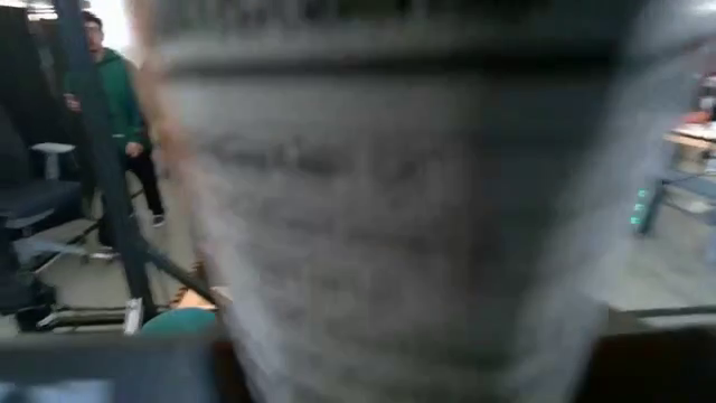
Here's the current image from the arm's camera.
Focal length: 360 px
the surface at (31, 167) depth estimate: 2.91 m.
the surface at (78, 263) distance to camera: 3.01 m.
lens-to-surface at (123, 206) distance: 0.70 m.
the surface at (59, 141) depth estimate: 3.13 m.
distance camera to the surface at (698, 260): 2.82 m.
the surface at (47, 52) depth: 3.03 m.
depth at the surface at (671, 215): 3.19 m.
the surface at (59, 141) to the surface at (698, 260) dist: 5.37 m.
